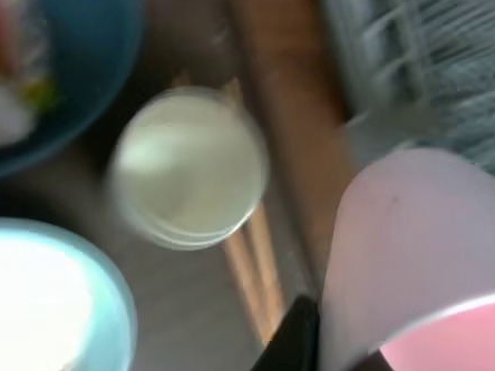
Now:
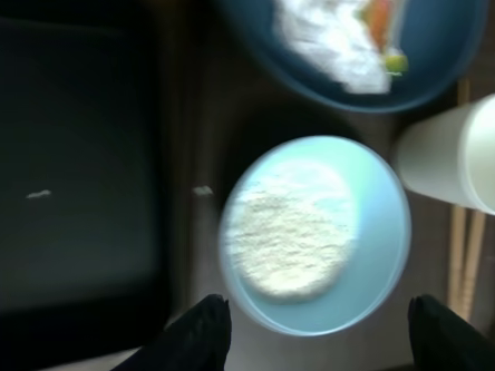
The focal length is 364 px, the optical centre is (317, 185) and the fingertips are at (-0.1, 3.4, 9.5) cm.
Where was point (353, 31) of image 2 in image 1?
out of view
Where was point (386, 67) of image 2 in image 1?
[26, 99]
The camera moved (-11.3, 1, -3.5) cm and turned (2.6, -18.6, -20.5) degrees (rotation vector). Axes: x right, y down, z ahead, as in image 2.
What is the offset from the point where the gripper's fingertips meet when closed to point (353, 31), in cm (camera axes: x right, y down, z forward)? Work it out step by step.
In image 1: out of view, so can't triangulate
Depth: about 23.9 cm
Right of the camera = (x - centre x) * depth / focal length = (353 - 317) * 23.9 / 364 = 2.4 cm
Down from the camera = (y - centre y) * depth / focal length = (31 - 185) * 23.9 / 364 = -10.1 cm
Offset = (right, down, depth) - fingertips = (2.4, -10.1, 23.9) - (-0.1, 3.4, 9.5) = (2.5, -13.5, 14.4) cm
Between the fingers? no
